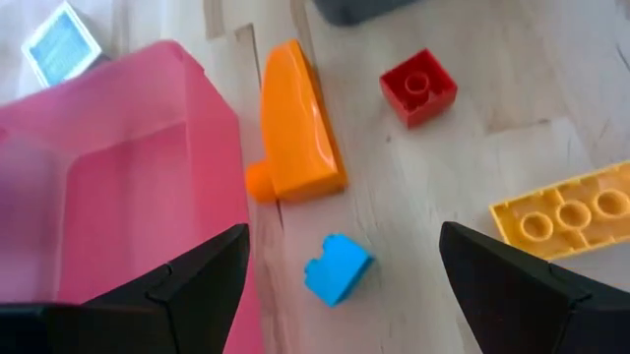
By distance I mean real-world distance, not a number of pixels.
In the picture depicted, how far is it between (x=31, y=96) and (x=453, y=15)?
0.908ft

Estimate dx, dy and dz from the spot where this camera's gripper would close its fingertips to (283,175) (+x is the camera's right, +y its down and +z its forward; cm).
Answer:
(-3.0, -2.2, 7.1)

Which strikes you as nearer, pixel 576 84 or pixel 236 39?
pixel 576 84

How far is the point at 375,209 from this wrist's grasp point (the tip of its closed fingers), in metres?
0.085

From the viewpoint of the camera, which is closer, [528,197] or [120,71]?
[528,197]

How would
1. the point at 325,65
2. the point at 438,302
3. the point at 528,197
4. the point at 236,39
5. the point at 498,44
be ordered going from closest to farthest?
the point at 528,197, the point at 438,302, the point at 498,44, the point at 325,65, the point at 236,39

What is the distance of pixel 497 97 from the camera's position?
0.608 ft

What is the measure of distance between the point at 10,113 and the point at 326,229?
0.225 metres

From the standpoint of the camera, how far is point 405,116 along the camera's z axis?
0.600ft

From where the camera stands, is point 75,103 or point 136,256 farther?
point 136,256

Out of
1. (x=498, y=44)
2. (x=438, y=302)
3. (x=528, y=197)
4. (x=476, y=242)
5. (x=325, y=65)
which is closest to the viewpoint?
(x=476, y=242)

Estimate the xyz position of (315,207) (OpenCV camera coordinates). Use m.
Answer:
(-0.001, 0.018, 0.202)

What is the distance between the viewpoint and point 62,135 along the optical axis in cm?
24.2

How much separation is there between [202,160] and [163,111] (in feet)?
0.326

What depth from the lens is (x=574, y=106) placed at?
17.2cm

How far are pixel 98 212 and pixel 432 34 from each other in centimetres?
28.1

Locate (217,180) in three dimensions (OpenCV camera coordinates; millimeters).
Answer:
(-56, 0, 178)

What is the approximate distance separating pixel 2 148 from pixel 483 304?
0.318 meters

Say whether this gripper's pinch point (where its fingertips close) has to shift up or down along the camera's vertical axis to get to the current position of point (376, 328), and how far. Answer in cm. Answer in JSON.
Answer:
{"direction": "down", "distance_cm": 6.4}

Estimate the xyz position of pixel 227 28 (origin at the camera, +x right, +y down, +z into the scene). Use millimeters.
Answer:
(-74, -125, 260)

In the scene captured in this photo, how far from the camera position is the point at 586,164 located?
16.4cm

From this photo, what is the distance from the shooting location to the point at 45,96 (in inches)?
7.97

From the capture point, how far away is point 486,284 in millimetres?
82

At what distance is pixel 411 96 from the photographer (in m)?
0.180

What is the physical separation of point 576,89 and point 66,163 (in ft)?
1.215

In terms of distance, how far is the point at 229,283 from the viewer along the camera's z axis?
87 millimetres

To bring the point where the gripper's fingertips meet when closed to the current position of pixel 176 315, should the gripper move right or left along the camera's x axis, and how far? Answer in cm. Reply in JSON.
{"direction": "left", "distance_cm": 3.8}
